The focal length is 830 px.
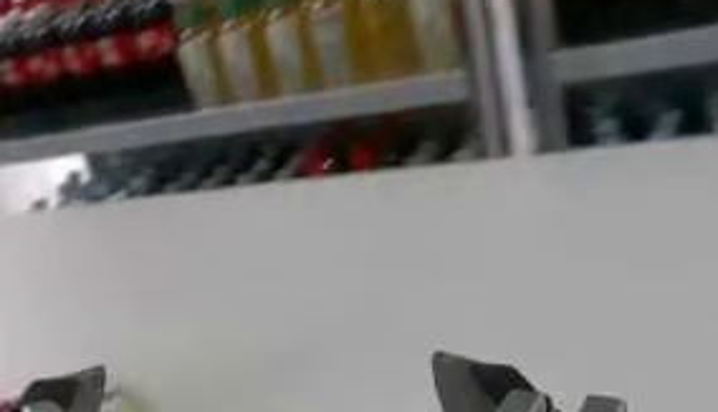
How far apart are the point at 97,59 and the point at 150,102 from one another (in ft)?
0.357

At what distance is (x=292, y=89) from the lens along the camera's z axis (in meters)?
1.212

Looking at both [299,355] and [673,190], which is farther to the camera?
[673,190]

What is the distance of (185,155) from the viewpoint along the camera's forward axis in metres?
1.513

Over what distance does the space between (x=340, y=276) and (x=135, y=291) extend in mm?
145

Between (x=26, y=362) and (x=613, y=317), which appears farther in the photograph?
(x=26, y=362)

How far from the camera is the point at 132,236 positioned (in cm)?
64.0

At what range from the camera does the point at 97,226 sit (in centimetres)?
67.7

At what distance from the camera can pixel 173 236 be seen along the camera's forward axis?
0.622 metres

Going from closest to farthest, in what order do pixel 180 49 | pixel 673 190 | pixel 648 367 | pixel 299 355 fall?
pixel 648 367, pixel 299 355, pixel 673 190, pixel 180 49

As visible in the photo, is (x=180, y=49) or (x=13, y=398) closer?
(x=13, y=398)

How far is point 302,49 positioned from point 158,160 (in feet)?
1.522

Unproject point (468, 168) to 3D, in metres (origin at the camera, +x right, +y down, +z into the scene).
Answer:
(0.079, -0.028, 0.629)

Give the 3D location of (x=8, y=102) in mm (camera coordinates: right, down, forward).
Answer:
(-608, -180, 1369)

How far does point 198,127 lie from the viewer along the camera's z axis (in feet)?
4.104

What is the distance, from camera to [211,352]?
45.0cm

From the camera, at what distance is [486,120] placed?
1044mm

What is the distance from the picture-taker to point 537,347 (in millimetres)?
396

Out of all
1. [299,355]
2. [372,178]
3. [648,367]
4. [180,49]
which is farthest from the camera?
[180,49]

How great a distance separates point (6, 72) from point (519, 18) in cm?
84.8

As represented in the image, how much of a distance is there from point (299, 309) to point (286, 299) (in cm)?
2.0

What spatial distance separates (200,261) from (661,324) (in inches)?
11.79

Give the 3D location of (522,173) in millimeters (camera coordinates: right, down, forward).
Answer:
(111, -23, 596)
